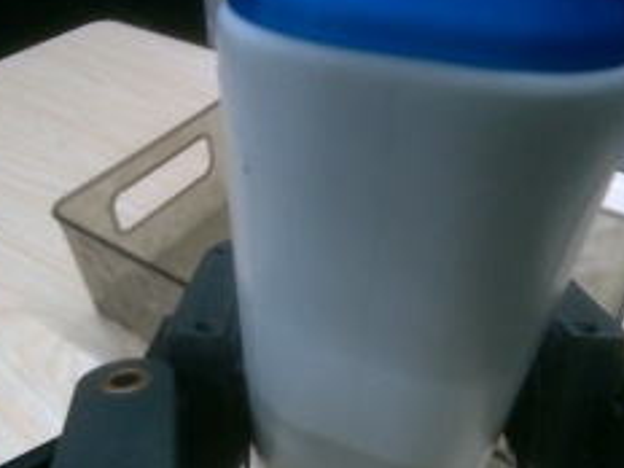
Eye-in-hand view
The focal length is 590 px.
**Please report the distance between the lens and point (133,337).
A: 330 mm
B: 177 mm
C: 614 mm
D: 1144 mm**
A

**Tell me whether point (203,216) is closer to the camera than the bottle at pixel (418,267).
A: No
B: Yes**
A

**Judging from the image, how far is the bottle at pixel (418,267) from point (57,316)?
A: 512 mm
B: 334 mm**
B

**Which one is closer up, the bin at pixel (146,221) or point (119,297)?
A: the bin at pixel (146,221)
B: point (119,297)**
B

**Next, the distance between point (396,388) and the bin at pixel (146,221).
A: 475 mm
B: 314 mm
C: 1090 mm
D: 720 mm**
B

